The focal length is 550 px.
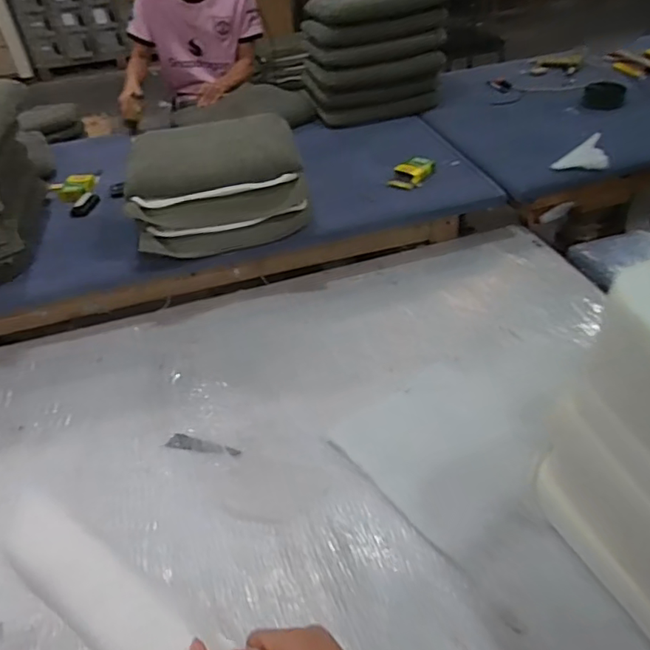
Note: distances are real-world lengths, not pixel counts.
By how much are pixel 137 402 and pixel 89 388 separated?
13.9 centimetres

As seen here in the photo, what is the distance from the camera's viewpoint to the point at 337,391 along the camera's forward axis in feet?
4.00

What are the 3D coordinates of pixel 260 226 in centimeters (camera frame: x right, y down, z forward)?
(-16.5, -25.1, 141.2)

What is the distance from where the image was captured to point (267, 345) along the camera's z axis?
1.32m

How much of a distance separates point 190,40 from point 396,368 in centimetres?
168.2

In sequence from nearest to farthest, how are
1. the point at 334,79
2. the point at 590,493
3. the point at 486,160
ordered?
the point at 590,493 < the point at 486,160 < the point at 334,79

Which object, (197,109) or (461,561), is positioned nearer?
(461,561)

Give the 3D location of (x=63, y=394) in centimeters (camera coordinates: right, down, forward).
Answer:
(-59.4, 15.8, 125.6)

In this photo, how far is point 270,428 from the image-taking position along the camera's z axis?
113.6 centimetres

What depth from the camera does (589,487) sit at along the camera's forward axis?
2.620 ft

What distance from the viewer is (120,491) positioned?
1.04m

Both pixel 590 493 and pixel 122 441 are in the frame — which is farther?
pixel 122 441

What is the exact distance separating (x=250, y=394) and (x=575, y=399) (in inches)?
25.57

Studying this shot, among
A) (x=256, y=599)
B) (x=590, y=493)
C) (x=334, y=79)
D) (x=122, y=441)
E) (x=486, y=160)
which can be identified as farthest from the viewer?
(x=334, y=79)

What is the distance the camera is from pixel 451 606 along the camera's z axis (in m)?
0.85

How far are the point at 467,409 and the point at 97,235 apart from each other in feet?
3.40

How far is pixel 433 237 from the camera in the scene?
1.58 m

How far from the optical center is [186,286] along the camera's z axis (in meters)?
1.52

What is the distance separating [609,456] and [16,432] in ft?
3.70

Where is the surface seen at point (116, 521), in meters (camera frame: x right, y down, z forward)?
(-0.376, 0.355, 0.998)

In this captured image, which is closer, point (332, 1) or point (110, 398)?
point (110, 398)

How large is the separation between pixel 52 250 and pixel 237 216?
49.2 cm

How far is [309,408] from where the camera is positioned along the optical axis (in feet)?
3.88
